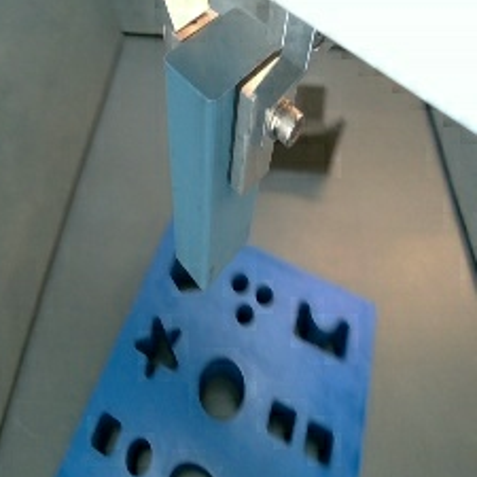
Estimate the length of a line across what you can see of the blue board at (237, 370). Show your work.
Physical size: about 23.7 cm
Endpoints: (110, 356), (367, 385)
Apparent size = sqrt((367 - 110)^2 + (385 - 356)^2) = 259 px
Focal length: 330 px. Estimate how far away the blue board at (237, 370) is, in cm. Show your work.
Distance = focal length * physical size / apparent size = 330 * 23.7 / 259 = 30.2 cm
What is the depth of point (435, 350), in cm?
35.8
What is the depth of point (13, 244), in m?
0.385
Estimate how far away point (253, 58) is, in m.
0.122
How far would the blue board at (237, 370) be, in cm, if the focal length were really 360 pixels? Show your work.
Distance = focal length * physical size / apparent size = 360 * 23.7 / 259 = 32.9 cm
